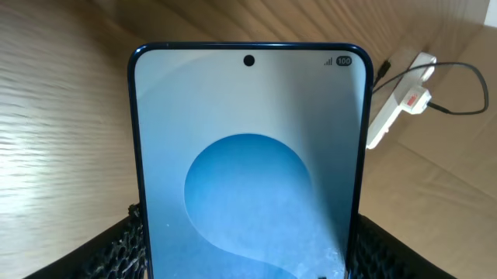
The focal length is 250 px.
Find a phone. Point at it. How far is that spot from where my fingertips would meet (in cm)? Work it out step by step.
Where the fingertips would meet: at (247, 229), depth ≈ 9.5 cm
Phone: at (251, 109), depth ≈ 7.8 cm
Forward = object depth − fingertip depth = 7.8 − 9.5 = -1.7 cm
Right of the fingertips ≈ 0.1 cm
Down from the fingertips ≈ -4.3 cm
Distance = √(forward² + right² + down²) = √((-1.7)² + 0.1² + (-4.3)²) = 4.6 cm
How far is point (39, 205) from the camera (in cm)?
14.2
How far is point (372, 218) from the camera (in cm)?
93.5
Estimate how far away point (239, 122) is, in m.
0.079
